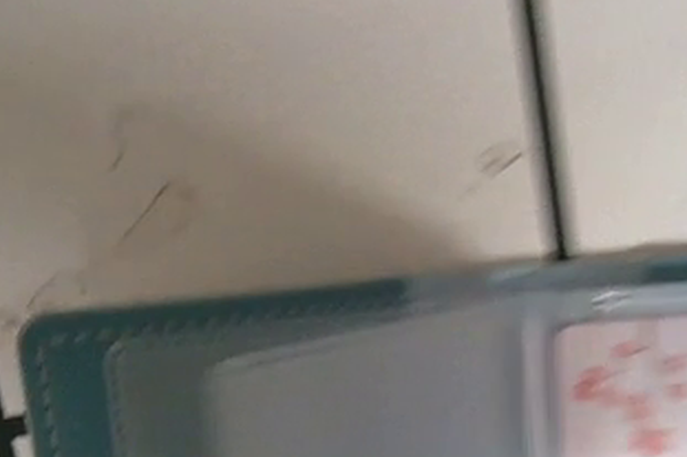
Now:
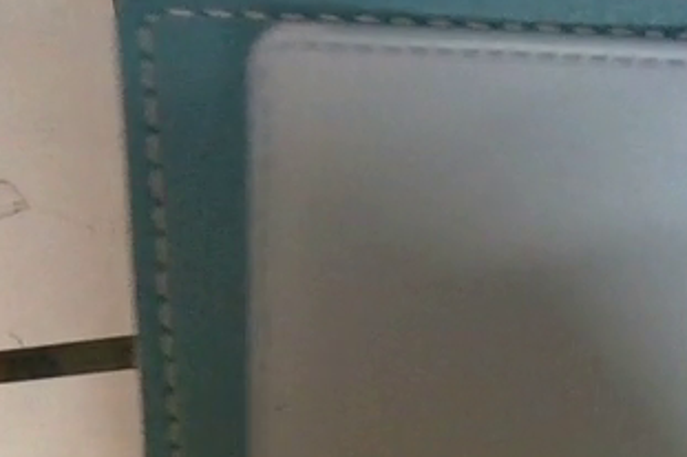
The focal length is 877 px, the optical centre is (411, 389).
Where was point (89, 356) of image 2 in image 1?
out of view
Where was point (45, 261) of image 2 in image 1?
out of view
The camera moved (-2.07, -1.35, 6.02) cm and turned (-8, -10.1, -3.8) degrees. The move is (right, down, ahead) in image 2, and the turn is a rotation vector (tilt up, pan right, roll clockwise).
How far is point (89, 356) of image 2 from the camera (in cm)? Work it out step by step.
In image 1: out of view, so can't triangulate
Depth by eye ≈ 10.1 cm
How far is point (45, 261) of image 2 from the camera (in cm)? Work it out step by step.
In image 1: out of view, so can't triangulate
Depth by eye ≈ 9.8 cm
